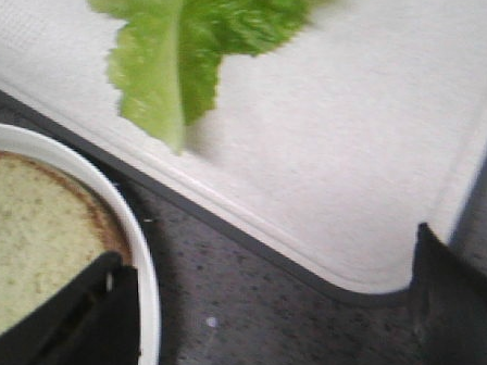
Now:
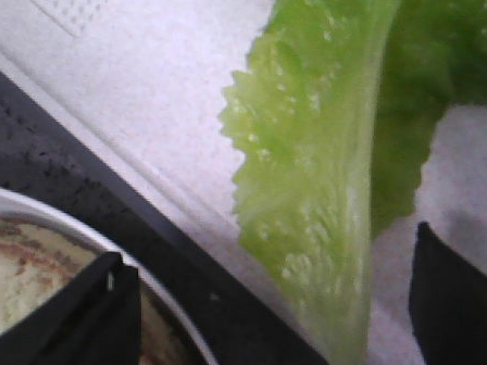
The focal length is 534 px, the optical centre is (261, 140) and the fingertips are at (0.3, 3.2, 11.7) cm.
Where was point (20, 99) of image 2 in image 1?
out of view
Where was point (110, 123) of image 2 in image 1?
[44, 93]
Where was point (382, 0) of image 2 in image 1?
[174, 6]
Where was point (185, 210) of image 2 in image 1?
[91, 131]
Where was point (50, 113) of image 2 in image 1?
[9, 94]
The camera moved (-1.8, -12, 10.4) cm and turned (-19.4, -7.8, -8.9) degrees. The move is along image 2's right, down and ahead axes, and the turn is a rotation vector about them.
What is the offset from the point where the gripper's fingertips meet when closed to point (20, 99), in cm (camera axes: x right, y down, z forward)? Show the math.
Same point in image 1: out of view, so can't triangulate
Depth ≈ 15.5 cm
Right of the camera = (x - centre x) * depth / focal length = (20 - 261) * 15.5 / 534 = -7.0 cm
Down from the camera = (y - centre y) * depth / focal length = (99 - 140) * 15.5 / 534 = -1.2 cm
From the fingertips = (right, down, depth) - fingertips = (-7.0, -1.2, 15.5) - (0.3, 3.2, 11.7) = (-7.3, -4.4, 3.8) cm
Between the fingers? no
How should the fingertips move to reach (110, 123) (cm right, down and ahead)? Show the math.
Same point in image 1: (44, 93)
Lens distortion: small
Without the rotation = (44, 93) rotated by (19.4, 7.8, 8.9) degrees = (133, -126)
Parallax in y = -126 - 123 = -249 px
Pixels from centre = -126 - 140 = -266 px
Depth = (focal length * move down - pixels from centre * move ahead) / parallax = (534 * (-12) - (-266) * 10.4) / (-249) = (-6408 - (-2766.4)) / (-249) = -3641.6 / (-249) = 14.6 cm
Right of the camera = (x - centre x) * depth / focal length = (110 - 261) * 14.6 / 534 = -4.1 cm
Down from the camera = (y - centre y) * depth / focal length = (123 - 140) * 14.6 / 534 = -0.5 cm
From the fingertips = (right, down, depth) - fingertips = (-4.1, -0.5, 14.6) - (0.3, 3.2, 11.7) = (-4.4, -3.7, 2.9) cm
Between the fingers? no
